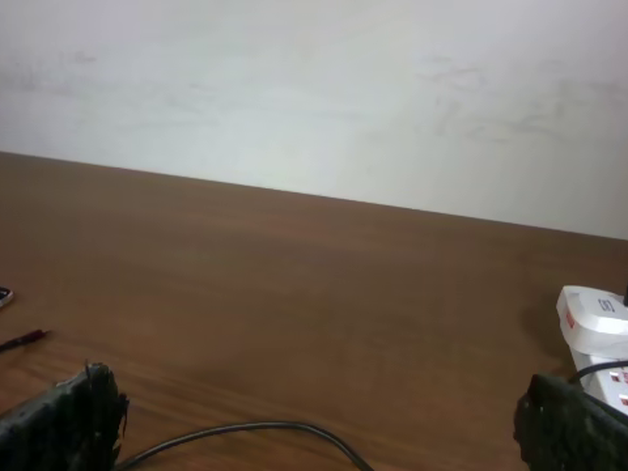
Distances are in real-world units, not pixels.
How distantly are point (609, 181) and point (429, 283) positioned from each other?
0.977 ft

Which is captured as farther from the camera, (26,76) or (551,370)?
(26,76)

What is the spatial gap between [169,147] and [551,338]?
1.941ft

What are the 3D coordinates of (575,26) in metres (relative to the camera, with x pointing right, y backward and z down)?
(0.301, -0.476, -0.240)

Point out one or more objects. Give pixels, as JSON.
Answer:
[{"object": "cable slack", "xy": [249, 427]}]

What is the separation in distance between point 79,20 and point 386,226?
543mm

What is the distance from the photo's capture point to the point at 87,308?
399 mm

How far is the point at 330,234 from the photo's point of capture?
1.787 feet

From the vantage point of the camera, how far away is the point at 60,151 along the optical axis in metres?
0.746

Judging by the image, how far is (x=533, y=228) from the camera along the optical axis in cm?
57.9

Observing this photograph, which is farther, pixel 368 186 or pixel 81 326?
pixel 368 186

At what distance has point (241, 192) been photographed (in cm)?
65.4

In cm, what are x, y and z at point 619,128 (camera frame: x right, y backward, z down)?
(37.6, -50.8, -13.1)

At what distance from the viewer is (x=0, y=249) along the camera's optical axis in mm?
488

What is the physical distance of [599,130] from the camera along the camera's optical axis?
0.515m

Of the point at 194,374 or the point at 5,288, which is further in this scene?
the point at 5,288

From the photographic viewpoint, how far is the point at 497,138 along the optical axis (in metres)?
0.550

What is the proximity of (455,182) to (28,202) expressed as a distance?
1.981 ft
